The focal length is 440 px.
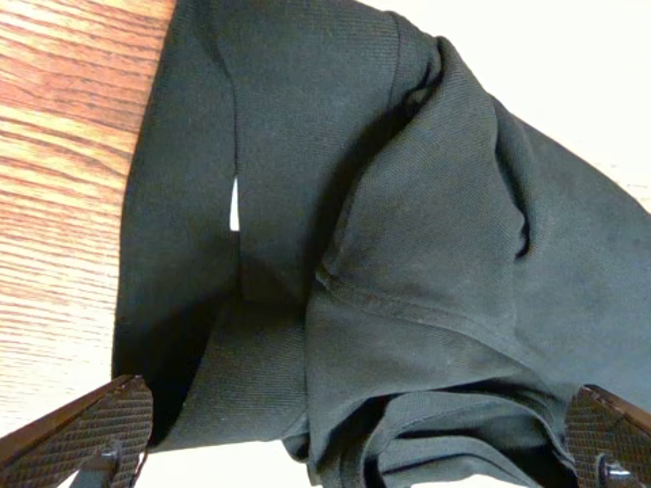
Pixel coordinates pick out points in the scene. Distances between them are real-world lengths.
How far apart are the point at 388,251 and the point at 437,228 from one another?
0.062 feet

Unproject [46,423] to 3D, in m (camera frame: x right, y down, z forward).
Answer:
(-0.044, 0.029, 0.073)

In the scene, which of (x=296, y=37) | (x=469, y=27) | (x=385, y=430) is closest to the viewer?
(x=296, y=37)

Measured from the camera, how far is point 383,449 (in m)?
0.187

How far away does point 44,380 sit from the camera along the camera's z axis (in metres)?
0.206

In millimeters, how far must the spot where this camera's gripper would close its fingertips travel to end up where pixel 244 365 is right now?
73

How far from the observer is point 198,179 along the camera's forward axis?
0.168m

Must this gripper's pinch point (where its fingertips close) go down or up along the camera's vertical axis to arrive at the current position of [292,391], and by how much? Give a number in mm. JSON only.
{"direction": "down", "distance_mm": 21}

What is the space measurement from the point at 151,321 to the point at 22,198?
0.066 meters

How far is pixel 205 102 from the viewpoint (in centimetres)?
15.6

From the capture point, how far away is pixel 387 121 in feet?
0.504

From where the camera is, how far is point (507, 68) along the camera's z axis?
6.54 inches

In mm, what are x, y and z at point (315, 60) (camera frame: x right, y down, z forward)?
(-3, -59, 143)

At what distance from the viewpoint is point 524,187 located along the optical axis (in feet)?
0.493

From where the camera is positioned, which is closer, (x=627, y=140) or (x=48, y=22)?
(x=48, y=22)

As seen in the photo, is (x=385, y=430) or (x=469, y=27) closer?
(x=469, y=27)

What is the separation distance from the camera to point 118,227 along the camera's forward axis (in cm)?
18.1

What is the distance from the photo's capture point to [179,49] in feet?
0.487

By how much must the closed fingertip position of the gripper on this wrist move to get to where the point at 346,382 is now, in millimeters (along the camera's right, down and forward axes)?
(1, 20, 75)

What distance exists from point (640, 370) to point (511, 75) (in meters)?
0.157

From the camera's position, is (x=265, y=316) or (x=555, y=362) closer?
(x=265, y=316)

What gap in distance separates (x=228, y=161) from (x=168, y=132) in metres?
0.022

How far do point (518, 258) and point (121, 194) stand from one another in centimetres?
15.4

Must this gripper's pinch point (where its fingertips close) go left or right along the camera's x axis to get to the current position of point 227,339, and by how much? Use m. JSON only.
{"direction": "left", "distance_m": 0.042}

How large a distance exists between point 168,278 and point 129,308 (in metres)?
0.022

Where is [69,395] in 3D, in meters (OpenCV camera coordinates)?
(-0.116, 0.069, 0.210)

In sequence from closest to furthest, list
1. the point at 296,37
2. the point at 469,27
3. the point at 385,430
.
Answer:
the point at 296,37
the point at 469,27
the point at 385,430
